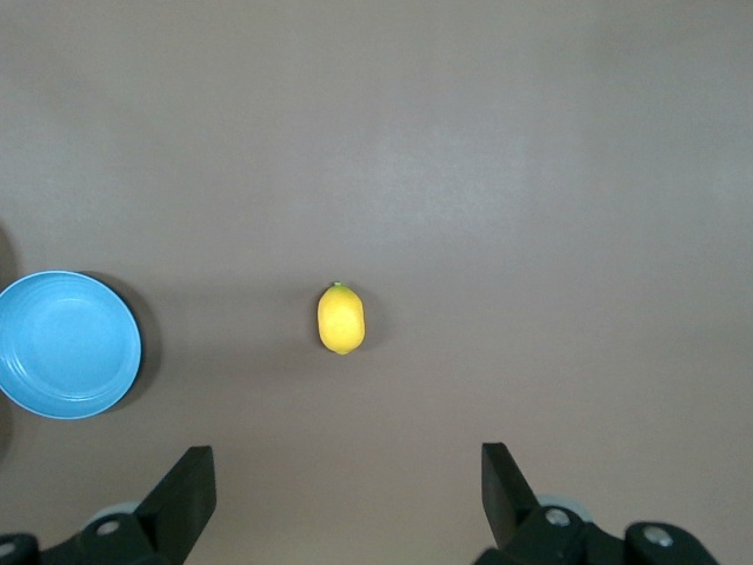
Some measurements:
Along the approach vector, what's the offset from the TCP to the lemon? Use a full sentence. The gripper's remaining advance to be level with the lemon is 39.7 cm.
State whether the lemon appears left or right of the gripper. Use a full sentence. Compared with the jaws, the lemon is off to the left.
